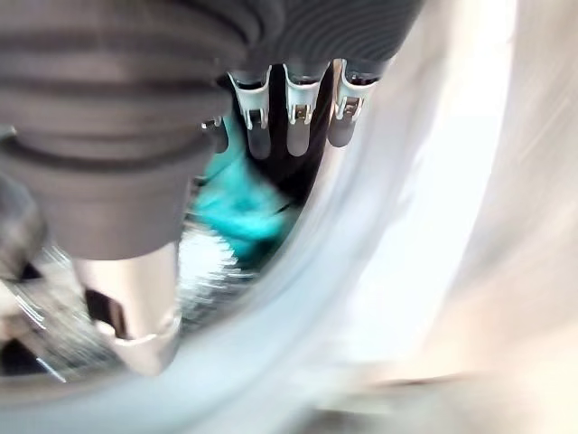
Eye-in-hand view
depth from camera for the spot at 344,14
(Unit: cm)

6.4 centimeters

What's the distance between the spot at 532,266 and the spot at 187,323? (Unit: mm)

192 millimeters

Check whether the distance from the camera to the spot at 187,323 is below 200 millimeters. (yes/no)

yes

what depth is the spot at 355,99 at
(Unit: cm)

12.3 centimeters

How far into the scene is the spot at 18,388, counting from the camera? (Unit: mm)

105 millimeters

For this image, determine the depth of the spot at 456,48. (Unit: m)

0.139 meters

